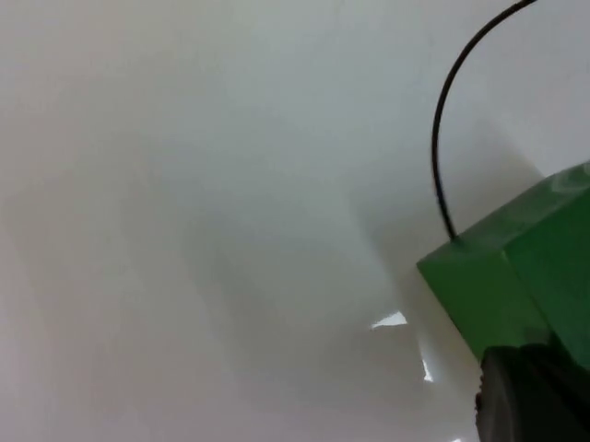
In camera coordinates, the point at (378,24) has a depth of 0.172 m.
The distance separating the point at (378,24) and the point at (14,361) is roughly 0.139 m.
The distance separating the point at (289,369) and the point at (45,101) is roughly 0.100 m.
